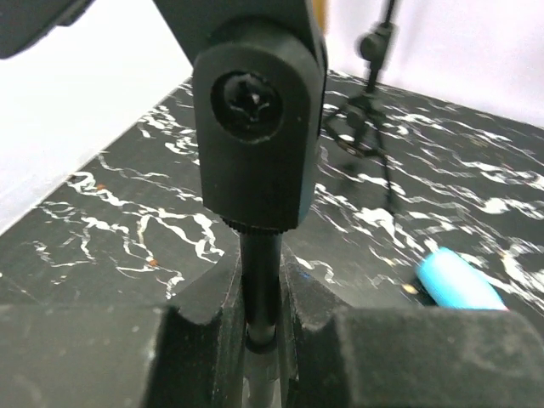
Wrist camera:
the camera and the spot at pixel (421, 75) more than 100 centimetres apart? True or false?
false

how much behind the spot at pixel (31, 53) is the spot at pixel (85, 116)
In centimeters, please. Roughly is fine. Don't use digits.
eight centimetres

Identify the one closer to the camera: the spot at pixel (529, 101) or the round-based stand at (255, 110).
the round-based stand at (255, 110)

